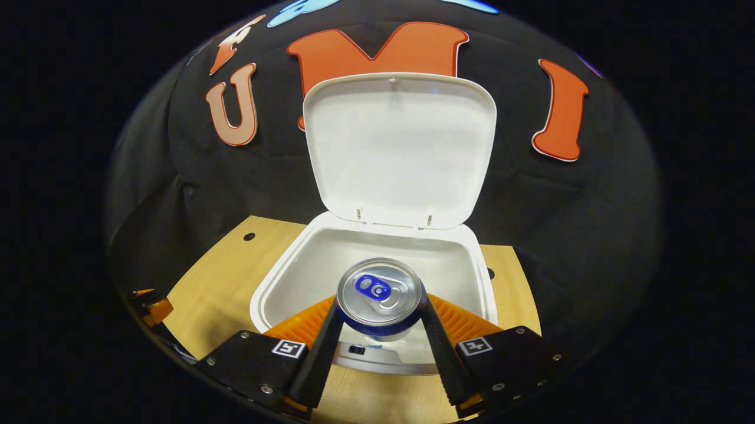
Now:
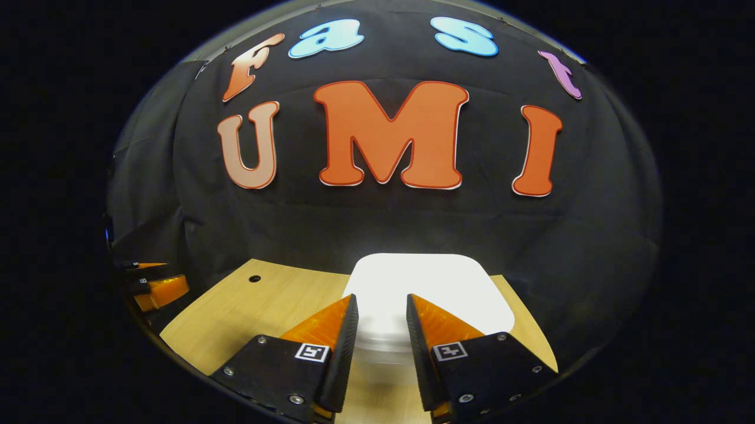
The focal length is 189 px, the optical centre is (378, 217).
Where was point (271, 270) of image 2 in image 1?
[266, 226]
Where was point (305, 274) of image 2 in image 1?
[299, 231]
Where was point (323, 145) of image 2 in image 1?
[300, 93]
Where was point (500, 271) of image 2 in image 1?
[510, 242]
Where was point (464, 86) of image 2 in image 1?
[463, 29]
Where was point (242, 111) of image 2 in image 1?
[225, 78]
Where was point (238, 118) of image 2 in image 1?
[222, 84]
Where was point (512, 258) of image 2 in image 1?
[526, 229]
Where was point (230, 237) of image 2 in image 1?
[229, 197]
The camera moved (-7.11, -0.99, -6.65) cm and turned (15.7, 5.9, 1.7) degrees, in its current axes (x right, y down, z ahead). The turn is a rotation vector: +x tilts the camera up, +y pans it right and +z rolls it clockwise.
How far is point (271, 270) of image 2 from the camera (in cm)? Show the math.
In image 1: (266, 226)
Lens distortion: too large to triangulate
Depth ≈ 62.0 cm
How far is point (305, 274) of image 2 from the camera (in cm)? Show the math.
In image 1: (299, 231)
Lens distortion: too large to triangulate
Depth ≈ 61.5 cm
